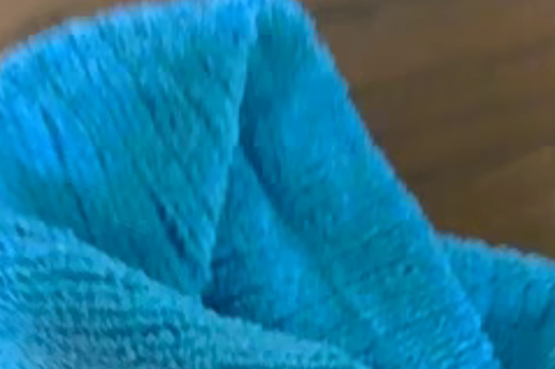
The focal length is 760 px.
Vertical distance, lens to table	194 mm
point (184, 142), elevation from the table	51 mm
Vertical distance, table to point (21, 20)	0 mm
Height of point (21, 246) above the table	67 mm
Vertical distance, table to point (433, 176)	0 mm
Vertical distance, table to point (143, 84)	53 mm
